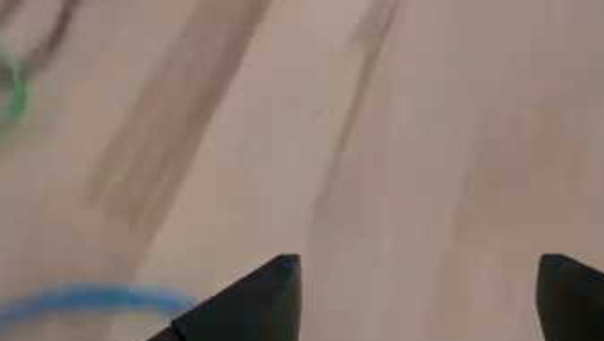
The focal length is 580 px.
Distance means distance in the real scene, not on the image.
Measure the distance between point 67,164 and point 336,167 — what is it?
0.09 m

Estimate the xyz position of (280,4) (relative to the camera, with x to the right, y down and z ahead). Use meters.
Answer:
(-0.008, -0.064, 0.228)

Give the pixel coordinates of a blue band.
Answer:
(36, 322)

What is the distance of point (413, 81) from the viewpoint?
22.5 cm

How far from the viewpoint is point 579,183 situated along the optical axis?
0.22m

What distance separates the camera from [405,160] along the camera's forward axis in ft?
0.69

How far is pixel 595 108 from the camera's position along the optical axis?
23.5 cm

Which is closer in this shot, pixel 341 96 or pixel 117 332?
pixel 117 332

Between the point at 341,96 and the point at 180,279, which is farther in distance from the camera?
the point at 341,96

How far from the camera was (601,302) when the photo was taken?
7.9 cm

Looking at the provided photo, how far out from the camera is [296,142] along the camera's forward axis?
8.13 inches

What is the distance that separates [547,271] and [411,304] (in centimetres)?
9.7

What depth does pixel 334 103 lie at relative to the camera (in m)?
0.21

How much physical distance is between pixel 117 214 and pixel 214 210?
2.9cm

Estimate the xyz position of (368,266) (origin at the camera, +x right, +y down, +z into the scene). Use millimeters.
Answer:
(23, 32, 194)

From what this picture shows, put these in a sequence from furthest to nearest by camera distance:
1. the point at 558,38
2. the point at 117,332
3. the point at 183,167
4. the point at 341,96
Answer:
the point at 558,38 → the point at 341,96 → the point at 183,167 → the point at 117,332

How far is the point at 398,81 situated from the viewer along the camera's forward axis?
8.81 inches

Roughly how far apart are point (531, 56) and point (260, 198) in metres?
0.13
